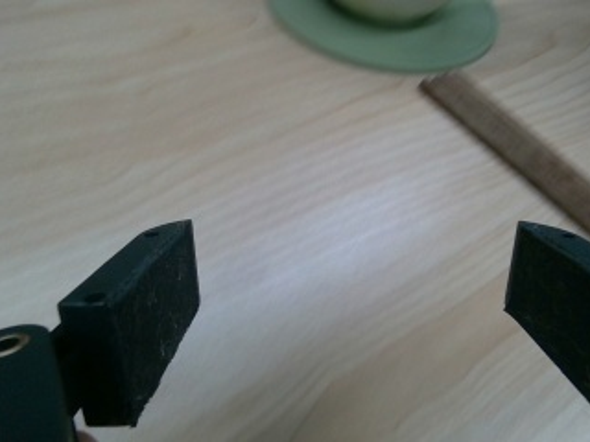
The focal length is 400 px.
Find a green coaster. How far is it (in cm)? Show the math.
Pixel: (439, 45)
Edge pixels: (295, 35), (495, 35)
Span in pixels = 495 - 295 = 200 px
True span: about 13.3 cm
Depth = focal length * true span / span in pixels = 400 * 13.3 / 200 = 26.6 cm
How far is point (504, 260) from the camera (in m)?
0.169
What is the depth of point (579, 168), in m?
0.206
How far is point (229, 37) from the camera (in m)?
0.238
